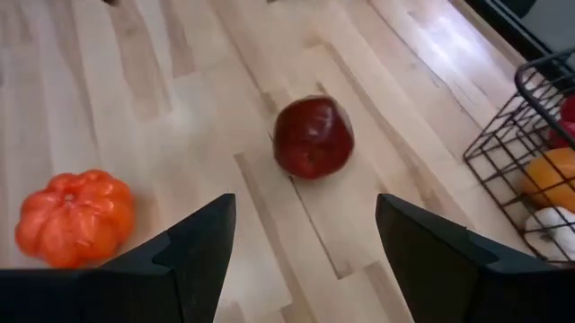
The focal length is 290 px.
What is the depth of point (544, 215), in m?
0.261
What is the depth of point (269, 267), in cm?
26.5
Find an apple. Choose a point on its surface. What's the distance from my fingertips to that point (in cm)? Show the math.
Where the fingertips would meet: pixel (315, 209), depth ≈ 10.9 cm
Apple: pixel (312, 131), depth ≈ 24.7 cm
Forward = object depth - fingertip depth = 24.7 - 10.9 = 13.8 cm
Right of the fingertips ≈ 1.1 cm
Down from the fingertips ≈ -4.2 cm
Total distance = √(forward² + right² + down²) = √(13.8² + 1.1² + (-4.2)²) = 14.5 cm
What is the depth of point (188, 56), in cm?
37.3
